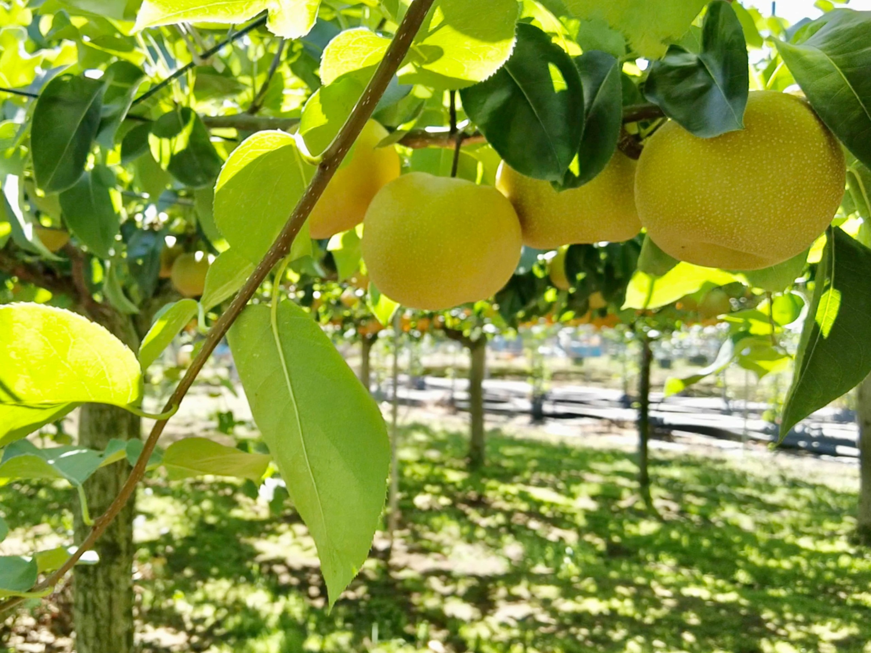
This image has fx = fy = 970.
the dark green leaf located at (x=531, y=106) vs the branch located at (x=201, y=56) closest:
the dark green leaf
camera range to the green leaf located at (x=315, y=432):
44 centimeters
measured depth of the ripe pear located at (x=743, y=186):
47 centimeters
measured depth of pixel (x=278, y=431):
44 centimeters
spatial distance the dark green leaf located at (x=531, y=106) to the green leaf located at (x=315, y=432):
20 centimeters
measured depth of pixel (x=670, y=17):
43 centimeters
